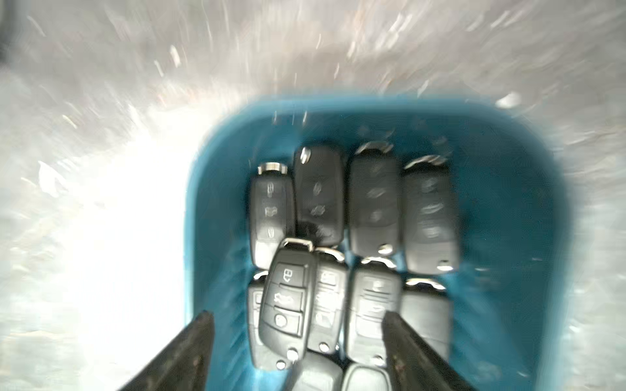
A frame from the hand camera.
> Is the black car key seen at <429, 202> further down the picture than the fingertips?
No.
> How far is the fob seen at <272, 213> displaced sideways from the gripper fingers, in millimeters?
From here, 20 mm left.
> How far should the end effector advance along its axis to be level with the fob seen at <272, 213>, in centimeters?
Approximately 6.3 cm.
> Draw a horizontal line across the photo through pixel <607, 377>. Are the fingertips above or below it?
In the photo, the fingertips are above pixel <607, 377>.
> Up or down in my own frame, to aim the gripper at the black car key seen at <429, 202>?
For pointing at the black car key seen at <429, 202>, the required vertical shift in the gripper's own frame is up.
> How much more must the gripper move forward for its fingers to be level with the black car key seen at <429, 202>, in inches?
Estimated 2.1 in.
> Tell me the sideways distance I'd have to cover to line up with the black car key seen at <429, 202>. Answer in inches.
Roughly 3.0 in right for the black car key seen at <429, 202>.
